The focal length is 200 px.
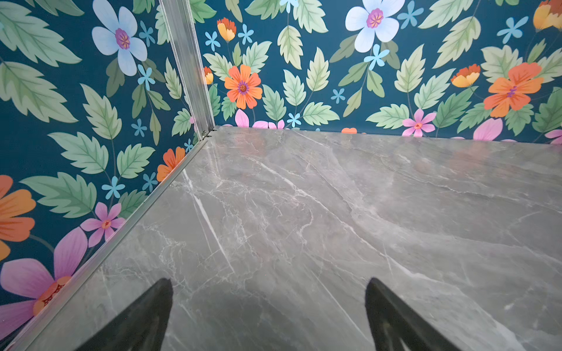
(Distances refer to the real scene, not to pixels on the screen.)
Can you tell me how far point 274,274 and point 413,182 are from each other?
242 mm

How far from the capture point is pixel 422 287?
18.3cm

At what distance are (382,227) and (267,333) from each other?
167 mm

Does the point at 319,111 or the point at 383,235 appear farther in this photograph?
the point at 319,111

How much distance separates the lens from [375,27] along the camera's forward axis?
339 millimetres

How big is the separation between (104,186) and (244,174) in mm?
195

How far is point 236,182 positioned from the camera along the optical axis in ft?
1.033

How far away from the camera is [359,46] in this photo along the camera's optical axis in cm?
35.8

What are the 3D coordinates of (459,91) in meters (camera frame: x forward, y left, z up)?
(0.361, -0.347, 0.146)

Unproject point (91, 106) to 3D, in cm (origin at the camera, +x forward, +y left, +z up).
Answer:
(25.0, 22.8, 8.4)

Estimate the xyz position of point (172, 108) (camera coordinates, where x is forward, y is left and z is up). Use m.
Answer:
(0.381, 0.189, 0.124)

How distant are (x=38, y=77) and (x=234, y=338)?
0.307 m

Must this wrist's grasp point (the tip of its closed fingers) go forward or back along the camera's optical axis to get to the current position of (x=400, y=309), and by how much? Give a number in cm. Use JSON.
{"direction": "back", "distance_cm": 2.1}

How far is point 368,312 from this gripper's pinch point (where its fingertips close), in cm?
4.9

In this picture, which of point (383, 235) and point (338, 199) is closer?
point (383, 235)

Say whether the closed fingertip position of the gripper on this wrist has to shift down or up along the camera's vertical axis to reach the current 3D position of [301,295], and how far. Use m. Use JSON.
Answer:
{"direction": "down", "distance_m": 0.053}

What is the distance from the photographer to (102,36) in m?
0.256

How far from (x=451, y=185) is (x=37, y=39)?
0.524 m

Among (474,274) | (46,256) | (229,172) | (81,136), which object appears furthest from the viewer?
(229,172)

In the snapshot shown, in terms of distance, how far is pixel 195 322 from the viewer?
17.2 cm

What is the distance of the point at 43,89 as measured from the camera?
8.09 inches

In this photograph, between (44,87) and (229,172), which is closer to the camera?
(44,87)

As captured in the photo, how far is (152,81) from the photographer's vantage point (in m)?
0.336

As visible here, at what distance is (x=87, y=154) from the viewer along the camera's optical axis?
9.83 inches

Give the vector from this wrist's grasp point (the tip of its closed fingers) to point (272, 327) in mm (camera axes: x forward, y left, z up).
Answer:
(72, -3, -69)

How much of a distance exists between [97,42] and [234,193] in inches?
9.95

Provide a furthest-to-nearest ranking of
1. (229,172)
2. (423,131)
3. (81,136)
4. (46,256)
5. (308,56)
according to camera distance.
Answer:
(423,131) > (308,56) > (229,172) > (81,136) > (46,256)
